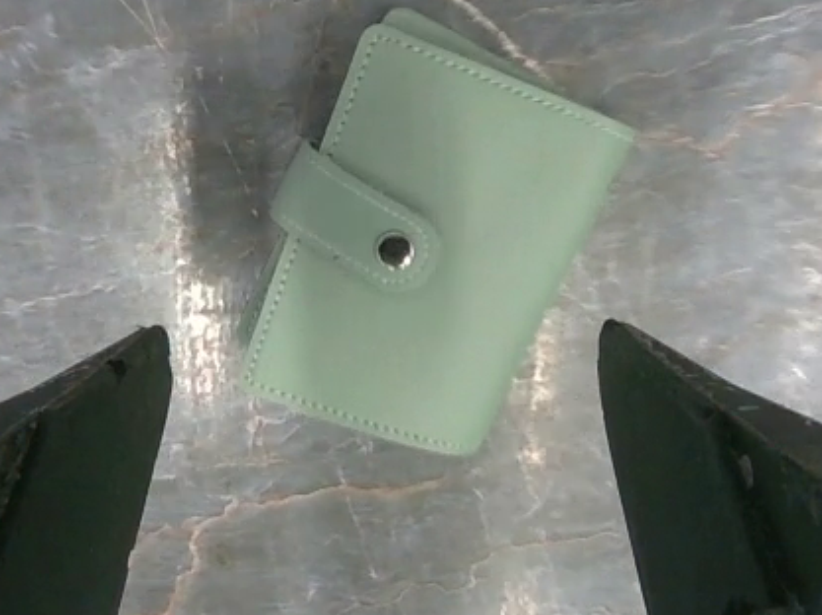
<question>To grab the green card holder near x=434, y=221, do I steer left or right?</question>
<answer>right</answer>
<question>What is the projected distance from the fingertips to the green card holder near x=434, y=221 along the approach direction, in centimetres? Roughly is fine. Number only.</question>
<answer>6</answer>
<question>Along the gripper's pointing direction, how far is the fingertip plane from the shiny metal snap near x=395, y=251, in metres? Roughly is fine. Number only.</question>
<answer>0.05</answer>
